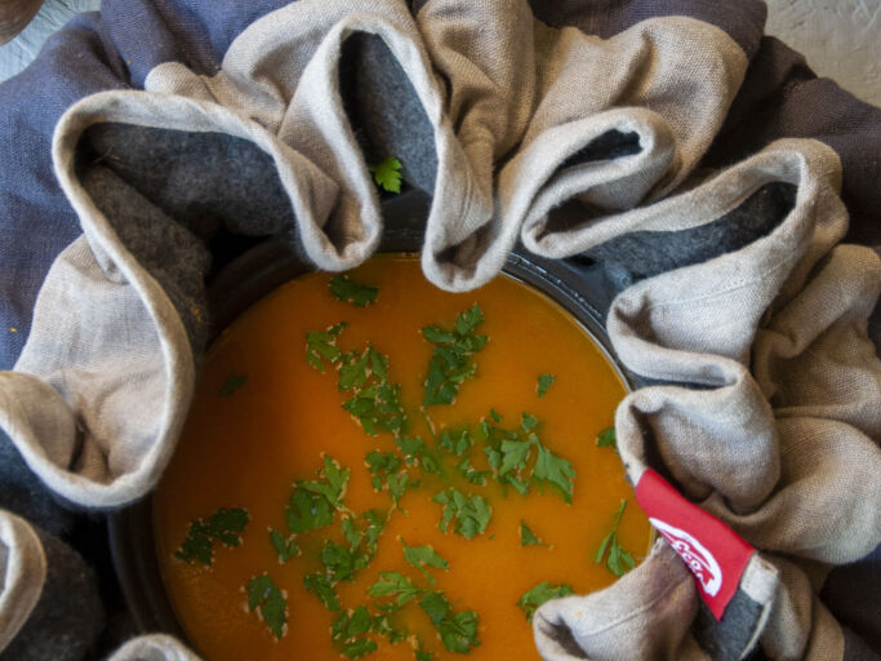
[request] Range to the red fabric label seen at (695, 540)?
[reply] ~66.1 cm
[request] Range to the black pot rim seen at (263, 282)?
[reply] ~74.0 cm
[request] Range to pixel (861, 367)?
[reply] ~72.2 cm
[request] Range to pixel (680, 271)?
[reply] ~68.1 cm
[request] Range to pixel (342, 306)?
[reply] ~75.9 cm
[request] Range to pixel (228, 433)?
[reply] ~75.0 cm
